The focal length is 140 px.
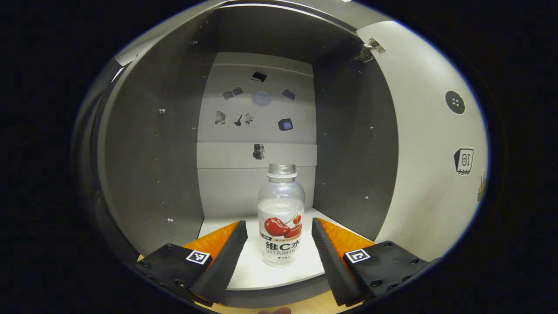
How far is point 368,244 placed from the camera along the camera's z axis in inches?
2.93

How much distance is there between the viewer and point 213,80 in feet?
1.097

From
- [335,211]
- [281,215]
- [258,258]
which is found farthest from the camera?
[335,211]

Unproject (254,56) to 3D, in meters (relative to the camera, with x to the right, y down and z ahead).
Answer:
(-0.083, -0.421, 0.368)

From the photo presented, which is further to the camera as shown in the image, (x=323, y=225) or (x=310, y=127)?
(x=310, y=127)

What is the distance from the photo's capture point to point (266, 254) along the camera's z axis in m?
0.164

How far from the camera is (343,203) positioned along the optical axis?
0.299m

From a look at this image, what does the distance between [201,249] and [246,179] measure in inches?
11.40

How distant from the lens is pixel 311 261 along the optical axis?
0.550 ft

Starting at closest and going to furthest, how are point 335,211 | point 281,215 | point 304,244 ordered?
point 281,215 < point 304,244 < point 335,211

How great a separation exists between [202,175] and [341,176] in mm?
355

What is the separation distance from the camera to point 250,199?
36.7 cm

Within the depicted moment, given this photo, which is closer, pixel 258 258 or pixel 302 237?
pixel 258 258

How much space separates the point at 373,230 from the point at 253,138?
386mm

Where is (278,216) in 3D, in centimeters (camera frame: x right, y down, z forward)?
(0.1, 7.5, 14.8)

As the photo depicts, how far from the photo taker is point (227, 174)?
1.139 ft

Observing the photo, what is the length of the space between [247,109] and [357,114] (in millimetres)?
290

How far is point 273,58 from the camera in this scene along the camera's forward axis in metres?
0.390

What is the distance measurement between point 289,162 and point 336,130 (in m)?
0.167

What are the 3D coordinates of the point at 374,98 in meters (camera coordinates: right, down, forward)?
(0.199, -0.140, 0.209)

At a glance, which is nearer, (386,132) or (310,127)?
(386,132)

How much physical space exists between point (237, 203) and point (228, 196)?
0.032 meters

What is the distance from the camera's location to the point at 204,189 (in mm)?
326
